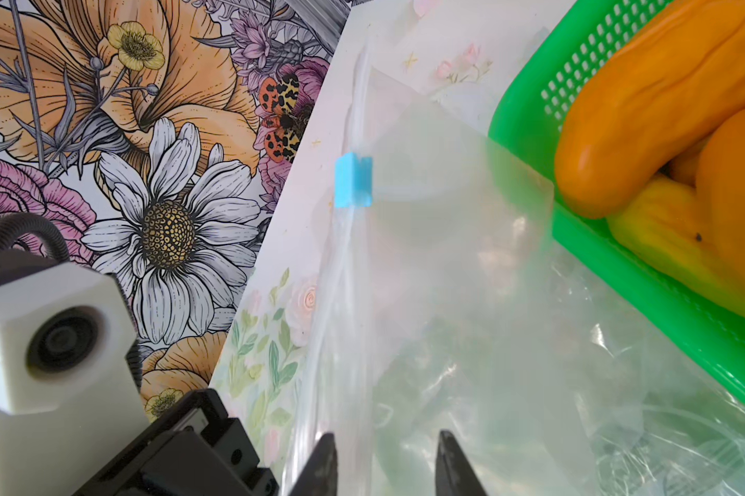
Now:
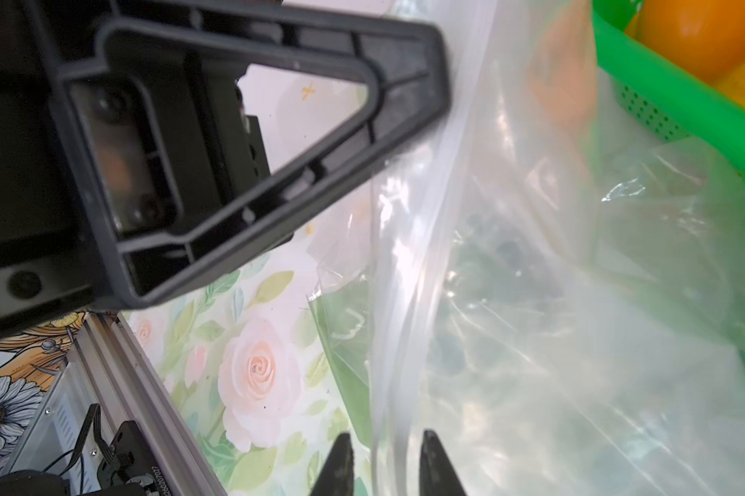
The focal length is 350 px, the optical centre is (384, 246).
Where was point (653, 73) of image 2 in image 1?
[560, 224]
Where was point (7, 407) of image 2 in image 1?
hidden
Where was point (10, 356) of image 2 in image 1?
hidden
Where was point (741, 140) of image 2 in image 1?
[618, 280]
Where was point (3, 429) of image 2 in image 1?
out of view
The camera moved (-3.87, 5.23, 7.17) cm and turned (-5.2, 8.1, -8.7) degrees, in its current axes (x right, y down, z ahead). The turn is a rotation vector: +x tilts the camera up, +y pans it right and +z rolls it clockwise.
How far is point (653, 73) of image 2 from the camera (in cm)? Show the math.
Match in image 1: (560, 224)
Lens distortion: small, but non-square pixels can throw off triangulation
Estimated depth: about 15.1 cm
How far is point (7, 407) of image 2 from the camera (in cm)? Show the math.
Match in image 1: hidden, so can't triangulate
Estimated depth: about 49.6 cm
